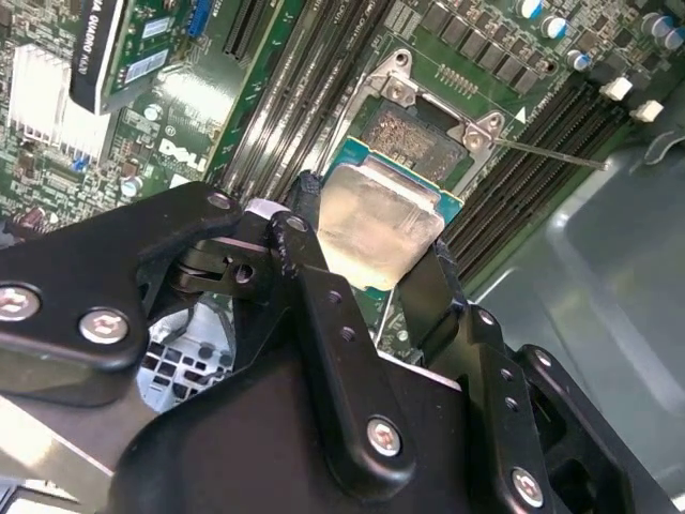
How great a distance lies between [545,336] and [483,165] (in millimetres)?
92

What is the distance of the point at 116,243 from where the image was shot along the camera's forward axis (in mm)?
75

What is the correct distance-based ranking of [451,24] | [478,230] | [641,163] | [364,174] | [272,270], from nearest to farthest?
[272,270]
[364,174]
[451,24]
[641,163]
[478,230]

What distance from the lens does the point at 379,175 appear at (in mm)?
134

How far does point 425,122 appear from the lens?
0.679 ft

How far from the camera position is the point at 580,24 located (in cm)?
18.4

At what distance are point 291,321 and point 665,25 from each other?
205 mm

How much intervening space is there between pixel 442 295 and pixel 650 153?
14.6 centimetres

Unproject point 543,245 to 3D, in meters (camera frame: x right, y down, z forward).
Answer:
(0.113, -0.005, 0.236)

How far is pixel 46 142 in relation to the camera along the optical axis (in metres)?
0.214

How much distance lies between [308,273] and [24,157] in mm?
217

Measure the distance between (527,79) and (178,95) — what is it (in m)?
0.165

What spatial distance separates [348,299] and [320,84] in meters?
0.143

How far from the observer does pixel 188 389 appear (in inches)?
11.86

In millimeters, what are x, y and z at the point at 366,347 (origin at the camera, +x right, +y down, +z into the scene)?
(5, 17, 78)

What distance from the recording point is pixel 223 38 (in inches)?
7.51

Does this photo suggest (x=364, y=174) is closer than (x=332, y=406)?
No

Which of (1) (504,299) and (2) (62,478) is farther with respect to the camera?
(1) (504,299)

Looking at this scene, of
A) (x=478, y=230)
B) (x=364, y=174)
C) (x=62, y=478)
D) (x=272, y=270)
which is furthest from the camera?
(x=478, y=230)

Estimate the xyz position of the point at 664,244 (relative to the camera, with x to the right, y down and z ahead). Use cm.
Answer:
(13.6, -0.4, 17.6)

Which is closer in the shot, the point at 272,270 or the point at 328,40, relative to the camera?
the point at 272,270

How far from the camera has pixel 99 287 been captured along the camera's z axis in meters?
0.065

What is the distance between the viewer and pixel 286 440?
2.43 inches
